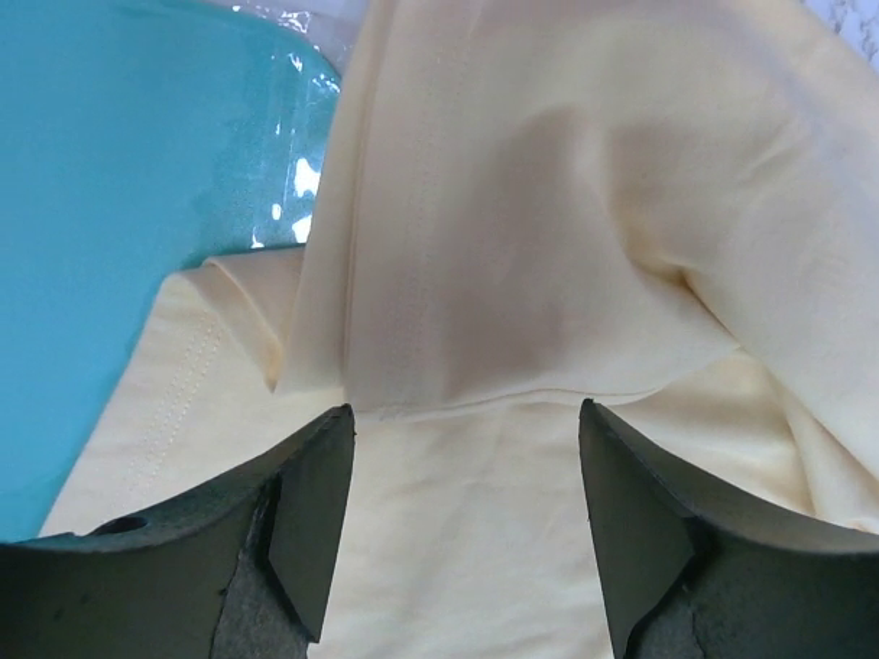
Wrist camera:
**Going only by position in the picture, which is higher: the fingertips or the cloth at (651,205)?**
the cloth at (651,205)

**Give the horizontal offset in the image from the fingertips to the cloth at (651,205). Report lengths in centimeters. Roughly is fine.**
5 to the right

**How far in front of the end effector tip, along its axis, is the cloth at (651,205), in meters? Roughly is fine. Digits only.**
0.05

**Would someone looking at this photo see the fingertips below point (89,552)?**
no

